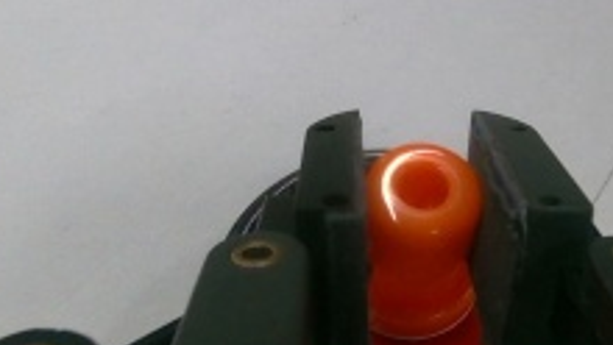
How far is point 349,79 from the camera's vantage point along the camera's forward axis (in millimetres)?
167

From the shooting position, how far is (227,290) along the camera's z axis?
6.6cm

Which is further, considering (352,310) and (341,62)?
(341,62)

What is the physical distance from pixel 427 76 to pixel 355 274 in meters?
0.104

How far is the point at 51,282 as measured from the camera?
13.2cm

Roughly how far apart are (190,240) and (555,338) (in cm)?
8.4

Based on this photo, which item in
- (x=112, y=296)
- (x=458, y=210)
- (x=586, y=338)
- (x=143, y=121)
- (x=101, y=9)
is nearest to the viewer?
(x=586, y=338)

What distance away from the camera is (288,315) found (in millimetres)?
61

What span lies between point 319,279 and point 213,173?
0.078m

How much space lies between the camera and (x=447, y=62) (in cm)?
17.0

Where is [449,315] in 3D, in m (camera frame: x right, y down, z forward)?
(0.024, 0.024, 0.097)

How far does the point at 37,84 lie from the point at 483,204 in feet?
0.425

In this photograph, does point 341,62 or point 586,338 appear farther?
point 341,62

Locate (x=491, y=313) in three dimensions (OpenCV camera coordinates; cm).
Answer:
(2.7, 2.0, 8.4)

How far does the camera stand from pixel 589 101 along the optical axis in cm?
15.7

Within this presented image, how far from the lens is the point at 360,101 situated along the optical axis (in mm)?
161

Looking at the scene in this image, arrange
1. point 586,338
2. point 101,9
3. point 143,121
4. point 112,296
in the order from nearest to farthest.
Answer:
point 586,338 < point 112,296 < point 143,121 < point 101,9

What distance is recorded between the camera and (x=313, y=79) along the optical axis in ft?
0.551

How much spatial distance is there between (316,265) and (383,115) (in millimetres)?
89

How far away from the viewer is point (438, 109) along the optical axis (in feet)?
0.519

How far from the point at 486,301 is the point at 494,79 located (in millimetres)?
94

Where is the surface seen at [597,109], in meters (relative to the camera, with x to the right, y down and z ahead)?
(0.078, -0.017, 0.155)

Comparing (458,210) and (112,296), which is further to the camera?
(112,296)
